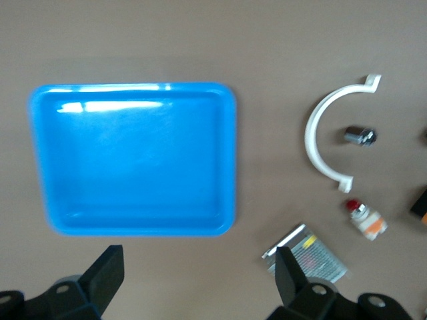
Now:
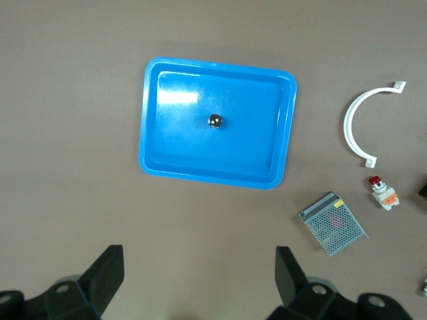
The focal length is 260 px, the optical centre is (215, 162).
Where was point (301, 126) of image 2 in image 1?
[251, 148]
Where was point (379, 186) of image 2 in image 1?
[358, 213]
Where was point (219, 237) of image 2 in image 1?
[171, 292]
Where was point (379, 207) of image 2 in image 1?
[362, 236]
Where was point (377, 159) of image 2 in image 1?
[353, 178]
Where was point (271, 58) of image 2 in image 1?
[197, 64]
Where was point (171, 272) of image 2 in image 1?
out of view
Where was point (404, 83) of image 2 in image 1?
[379, 76]
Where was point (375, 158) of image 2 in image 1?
[350, 178]
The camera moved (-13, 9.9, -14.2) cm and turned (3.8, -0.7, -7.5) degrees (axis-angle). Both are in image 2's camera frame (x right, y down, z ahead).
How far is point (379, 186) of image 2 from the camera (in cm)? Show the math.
In image 1: (358, 213)
Lens distortion: small
Without the rotation = (358, 213) rotated by (-3.8, 0.7, 7.5) degrees = (356, 251)
Shift in y = 251 - 186 = 65 px
Pixels from centre = 251 - 162 = 89 px
Depth = (focal length * move down - pixels from centre * move ahead) / shift = (260 * 9.9 - 89 * (-14.2)) / 65 = (2574 - (-1263.8)) / 65 = 3837.8 / 65 = 59.0 cm
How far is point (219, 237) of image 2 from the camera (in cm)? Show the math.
In image 1: (171, 292)
Lens distortion: small
Without the rotation = (171, 292) rotated by (-3.8, 0.7, 7.5) degrees = (154, 307)
Shift in y = 307 - 237 = 70 px
Pixels from centre = 307 - 162 = 145 px
Depth = (focal length * move down - pixels from centre * move ahead) / shift = (260 * 9.9 - 145 * (-14.2)) / 70 = (2574 - (-2059)) / 70 = 4633 / 70 = 66.2 cm
